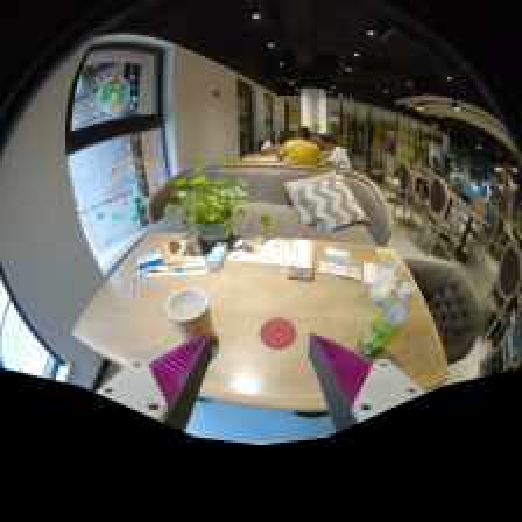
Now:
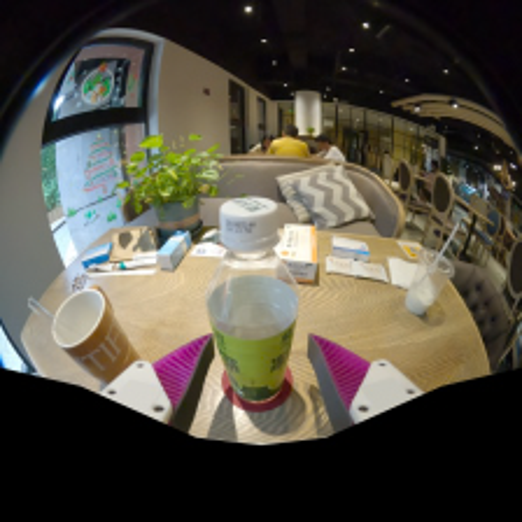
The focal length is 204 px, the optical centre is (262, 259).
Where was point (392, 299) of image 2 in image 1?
[361, 291]
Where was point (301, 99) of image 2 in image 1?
[307, 95]
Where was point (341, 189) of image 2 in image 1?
[340, 197]
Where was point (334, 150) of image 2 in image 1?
[338, 150]
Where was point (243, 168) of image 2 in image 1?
[255, 175]
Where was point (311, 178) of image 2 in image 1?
[315, 185]
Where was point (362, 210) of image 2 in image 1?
[358, 215]
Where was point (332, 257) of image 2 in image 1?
[323, 262]
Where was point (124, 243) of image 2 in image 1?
[174, 250]
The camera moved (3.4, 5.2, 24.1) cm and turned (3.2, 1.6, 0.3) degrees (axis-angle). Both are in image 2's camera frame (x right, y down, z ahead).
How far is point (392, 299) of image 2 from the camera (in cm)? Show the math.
In image 1: (361, 291)
Lens distortion: too large to triangulate
Estimated depth ≈ 33.7 cm
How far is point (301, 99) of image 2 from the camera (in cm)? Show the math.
In image 1: (307, 95)
Lens distortion: too large to triangulate
Estimated depth ≈ 378.0 cm
